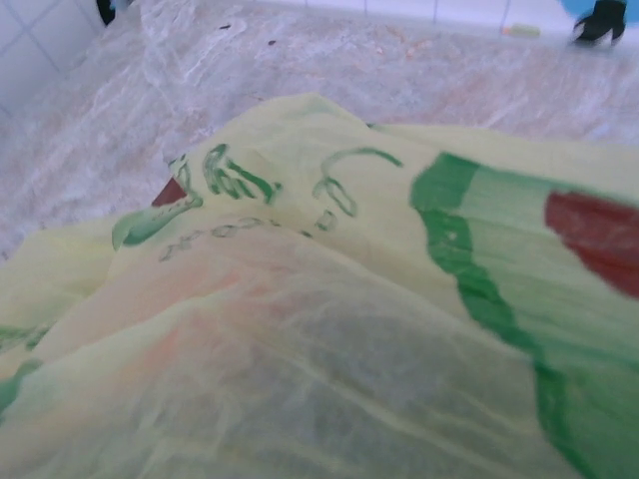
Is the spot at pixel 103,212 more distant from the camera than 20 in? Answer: no
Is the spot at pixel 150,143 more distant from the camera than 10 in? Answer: yes
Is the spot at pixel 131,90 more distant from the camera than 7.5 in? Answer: yes
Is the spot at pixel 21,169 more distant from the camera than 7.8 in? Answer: yes
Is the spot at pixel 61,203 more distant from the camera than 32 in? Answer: no
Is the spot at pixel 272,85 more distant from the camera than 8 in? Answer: yes
